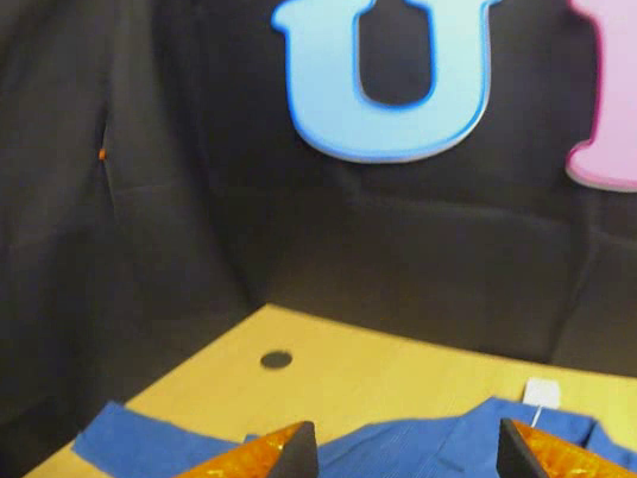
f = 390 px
Need the farther of the point at column 466, row 189 and the point at column 372, row 225 from the camera.
Answer:
the point at column 372, row 225
nearer the camera? the point at column 199, row 138 or the point at column 440, row 263
Answer:
the point at column 440, row 263
Next: depth of the point at column 212, row 384 minus depth of the point at column 552, row 82. (in cm)
Answer:
about 18.3 cm
From where this photo was taken, how far away is the point at column 489, row 114 in cm?
Answer:
about 40.4 cm
